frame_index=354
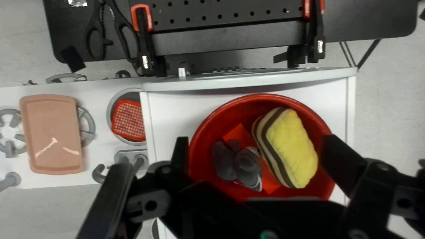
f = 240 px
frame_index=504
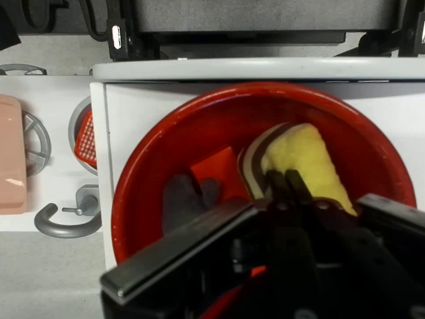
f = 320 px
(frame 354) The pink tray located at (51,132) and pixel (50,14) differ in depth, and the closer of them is pixel (50,14).
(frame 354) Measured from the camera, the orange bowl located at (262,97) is 9.5 inches away.
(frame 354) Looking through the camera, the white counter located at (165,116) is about 11.7 inches away.
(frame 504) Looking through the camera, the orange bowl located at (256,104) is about 6.8 inches away.
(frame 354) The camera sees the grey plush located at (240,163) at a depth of 9.9 inches.
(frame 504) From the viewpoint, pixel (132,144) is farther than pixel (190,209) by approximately 1.3 inches.
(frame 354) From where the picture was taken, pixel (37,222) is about 51.7 inches away.
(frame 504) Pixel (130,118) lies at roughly 8.4 inches from the camera.
